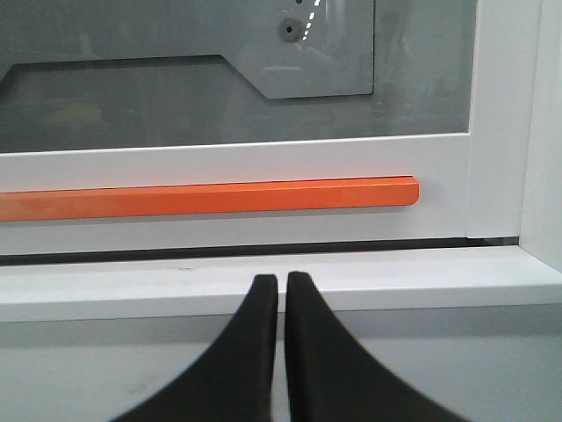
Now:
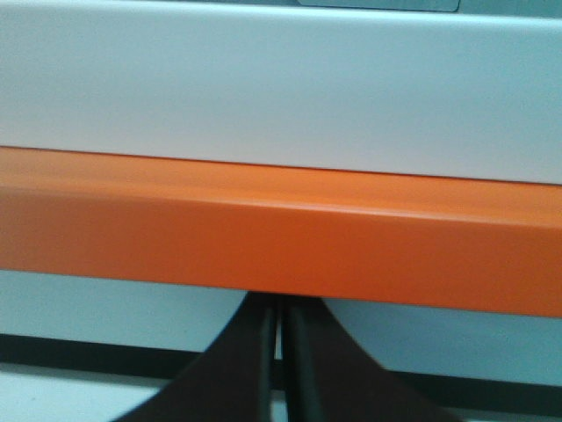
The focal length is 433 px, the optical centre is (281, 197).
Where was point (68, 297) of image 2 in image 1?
[181, 236]
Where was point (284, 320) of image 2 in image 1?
on the gripper
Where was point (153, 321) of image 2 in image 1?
[212, 242]
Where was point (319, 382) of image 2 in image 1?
on the gripper
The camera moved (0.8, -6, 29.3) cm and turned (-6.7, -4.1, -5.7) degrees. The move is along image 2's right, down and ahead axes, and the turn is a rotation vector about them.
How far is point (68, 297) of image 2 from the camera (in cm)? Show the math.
Same point in image 1: (181, 236)
Lens distortion: small
Without the rotation = (181, 236) rotated by (6.7, 4.1, 5.7) degrees = (213, 177)
Shift in x = 213 - 68 = 145 px
Pixels from centre = 213 - 281 = -68 px
Depth = (focal length * move right - pixels from centre * move ahead) / shift = (433 * 0.8 - (-68) * 29.3) / 145 = (346.4 - (-1992.4)) / 145 = 2338.8 / 145 = 16.1 cm
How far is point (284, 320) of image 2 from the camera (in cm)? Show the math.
Same point in image 1: it moves with the camera, so can't triangulate
Estimated depth: about 10.1 cm
